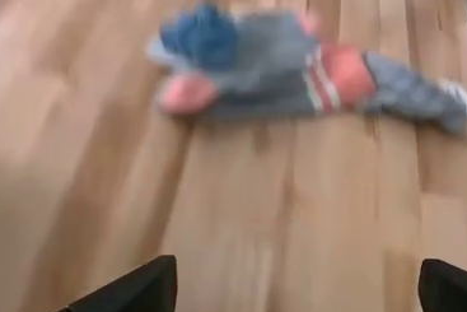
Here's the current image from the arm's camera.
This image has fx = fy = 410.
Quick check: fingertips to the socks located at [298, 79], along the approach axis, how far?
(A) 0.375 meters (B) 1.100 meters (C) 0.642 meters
A
